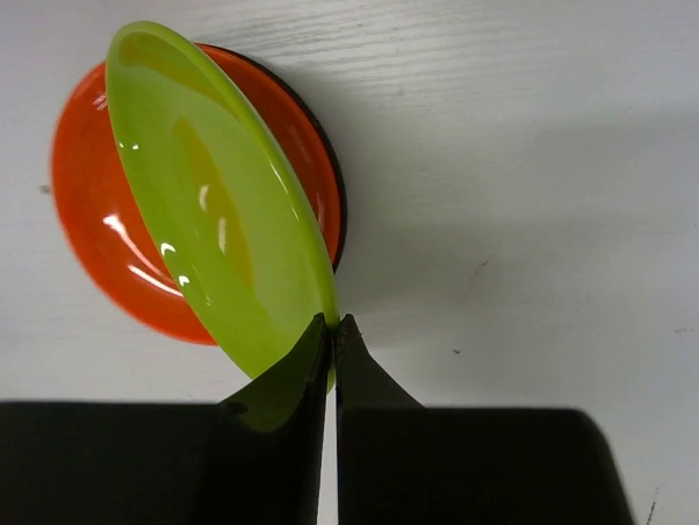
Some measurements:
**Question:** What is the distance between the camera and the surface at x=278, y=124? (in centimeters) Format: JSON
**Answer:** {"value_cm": 20.5}

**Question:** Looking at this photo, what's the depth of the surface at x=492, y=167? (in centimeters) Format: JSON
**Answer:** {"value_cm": 21.1}

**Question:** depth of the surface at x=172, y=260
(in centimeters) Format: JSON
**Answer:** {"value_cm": 22.5}

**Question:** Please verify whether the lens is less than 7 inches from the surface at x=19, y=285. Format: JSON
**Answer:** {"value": false}

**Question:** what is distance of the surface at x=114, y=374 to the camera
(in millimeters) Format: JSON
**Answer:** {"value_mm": 307}

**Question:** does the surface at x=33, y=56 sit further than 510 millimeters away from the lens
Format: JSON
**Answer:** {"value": false}

